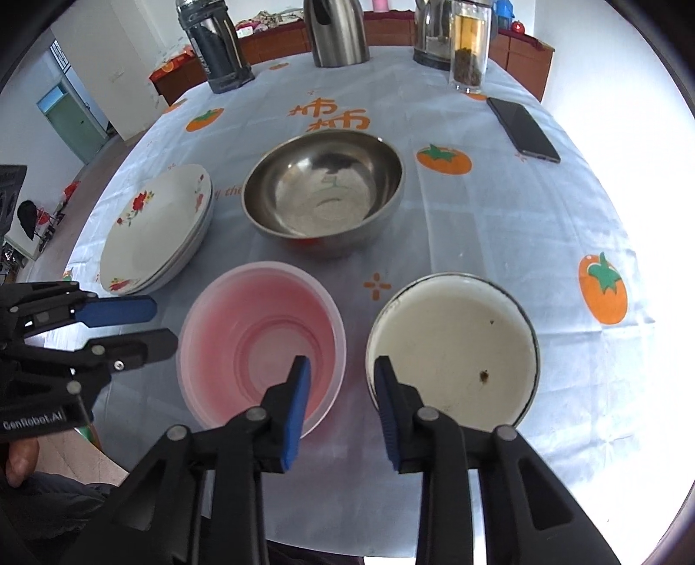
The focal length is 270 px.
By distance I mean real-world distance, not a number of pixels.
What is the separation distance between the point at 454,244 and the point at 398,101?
0.914 ft

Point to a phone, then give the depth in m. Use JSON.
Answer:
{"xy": [523, 128], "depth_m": 0.263}

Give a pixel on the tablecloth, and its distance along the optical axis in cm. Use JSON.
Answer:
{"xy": [478, 216], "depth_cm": 22.1}

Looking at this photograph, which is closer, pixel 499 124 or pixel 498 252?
pixel 498 252

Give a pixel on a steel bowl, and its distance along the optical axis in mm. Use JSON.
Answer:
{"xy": [322, 186], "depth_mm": 238}

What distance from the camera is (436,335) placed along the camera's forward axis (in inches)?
6.34

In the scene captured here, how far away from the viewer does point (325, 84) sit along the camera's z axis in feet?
1.258

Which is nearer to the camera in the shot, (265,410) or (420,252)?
(265,410)

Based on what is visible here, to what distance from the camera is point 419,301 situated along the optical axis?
0.518ft

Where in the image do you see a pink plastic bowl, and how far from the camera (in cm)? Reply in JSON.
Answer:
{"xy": [260, 343], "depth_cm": 20.3}

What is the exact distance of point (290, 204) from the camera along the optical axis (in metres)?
0.234

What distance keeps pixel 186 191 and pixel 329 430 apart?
0.300 m

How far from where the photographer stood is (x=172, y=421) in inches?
7.40

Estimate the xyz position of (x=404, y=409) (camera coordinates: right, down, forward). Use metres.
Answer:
(0.021, 0.036, 0.080)

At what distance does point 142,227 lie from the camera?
0.890 ft

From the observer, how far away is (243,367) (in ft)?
0.646

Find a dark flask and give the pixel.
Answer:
(220, 48)

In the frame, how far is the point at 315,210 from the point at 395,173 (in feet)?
0.269

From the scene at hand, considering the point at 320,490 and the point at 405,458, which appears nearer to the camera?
the point at 405,458

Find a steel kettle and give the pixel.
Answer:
(336, 32)

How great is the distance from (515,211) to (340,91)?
1.161 feet

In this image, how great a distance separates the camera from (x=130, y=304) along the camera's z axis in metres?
0.133

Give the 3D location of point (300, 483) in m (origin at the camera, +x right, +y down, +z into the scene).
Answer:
(-0.028, 0.134, 0.157)
